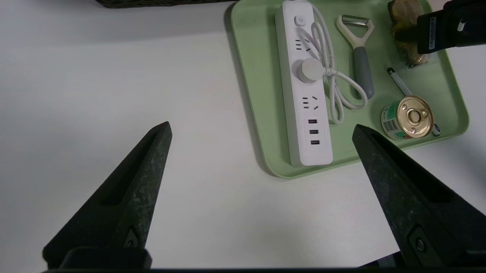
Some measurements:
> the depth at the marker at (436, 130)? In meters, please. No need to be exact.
approx. 0.40 meters
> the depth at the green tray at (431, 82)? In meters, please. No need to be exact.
approx. 0.42 meters
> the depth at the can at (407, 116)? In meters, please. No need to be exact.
approx. 0.35 meters
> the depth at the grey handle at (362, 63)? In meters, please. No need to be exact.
approx. 0.37 meters
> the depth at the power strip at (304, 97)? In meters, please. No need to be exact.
approx. 0.32 meters
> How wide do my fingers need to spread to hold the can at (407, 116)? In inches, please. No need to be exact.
approx. 3 inches
